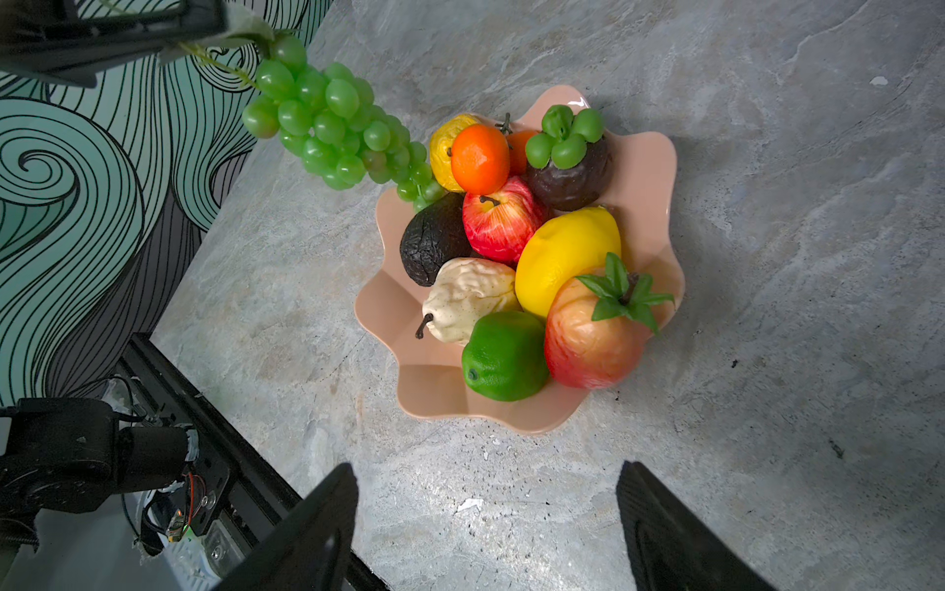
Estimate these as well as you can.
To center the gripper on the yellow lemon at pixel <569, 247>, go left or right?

I'm going with right.

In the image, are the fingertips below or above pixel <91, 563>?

The fingertips appear above pixel <91, 563> in the image.

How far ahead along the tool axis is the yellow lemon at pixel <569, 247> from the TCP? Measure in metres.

0.133 m in the pointing direction.

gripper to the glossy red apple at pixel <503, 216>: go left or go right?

From what I can see, right.

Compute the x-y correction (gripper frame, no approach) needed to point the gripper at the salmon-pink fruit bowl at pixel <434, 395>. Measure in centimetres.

Move the gripper 3.4 cm left and 8.1 cm down.

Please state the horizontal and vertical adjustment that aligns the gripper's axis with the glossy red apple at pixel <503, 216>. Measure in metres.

In the tool frame, pointing the fingers straight at the glossy red apple at pixel <503, 216> calls for a shift of 0.016 m right and 0.025 m up.

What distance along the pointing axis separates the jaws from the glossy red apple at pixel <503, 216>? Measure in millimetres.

About 173 mm along the axis.

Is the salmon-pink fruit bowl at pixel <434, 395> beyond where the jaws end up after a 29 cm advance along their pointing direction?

No

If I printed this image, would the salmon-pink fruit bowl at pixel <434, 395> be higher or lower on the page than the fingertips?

The salmon-pink fruit bowl at pixel <434, 395> is higher in the image.

